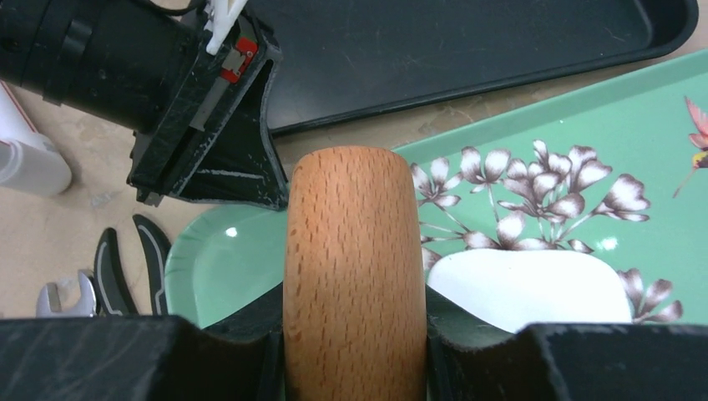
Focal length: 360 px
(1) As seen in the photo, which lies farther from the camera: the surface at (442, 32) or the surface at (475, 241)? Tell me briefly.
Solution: The surface at (442, 32).
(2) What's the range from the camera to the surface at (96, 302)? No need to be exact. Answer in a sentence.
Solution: I'd say 26 centimetres.
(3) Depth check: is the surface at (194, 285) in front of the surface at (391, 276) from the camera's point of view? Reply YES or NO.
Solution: NO
